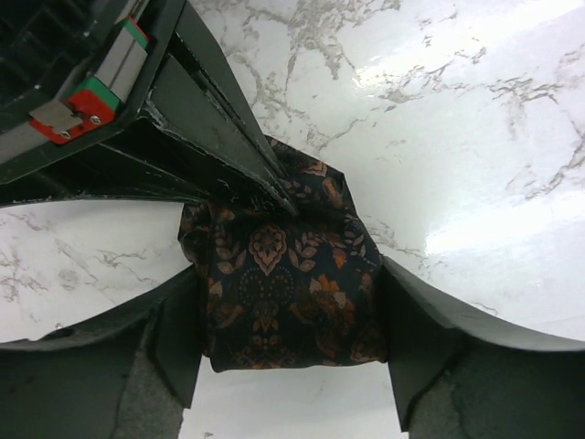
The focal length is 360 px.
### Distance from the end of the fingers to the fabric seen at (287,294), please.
Around 3.2 centimetres

